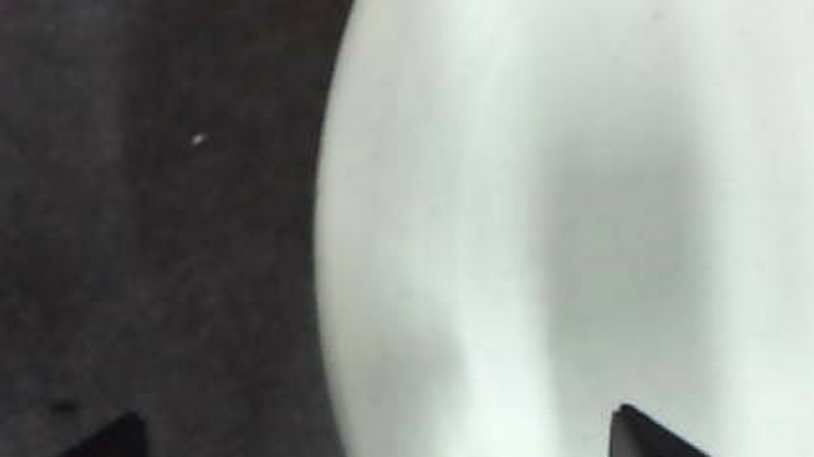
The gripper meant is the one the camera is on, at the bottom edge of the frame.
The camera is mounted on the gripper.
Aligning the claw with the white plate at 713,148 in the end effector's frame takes 0.056 m to the right and 0.031 m up.
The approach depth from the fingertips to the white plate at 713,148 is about 0.040 m.
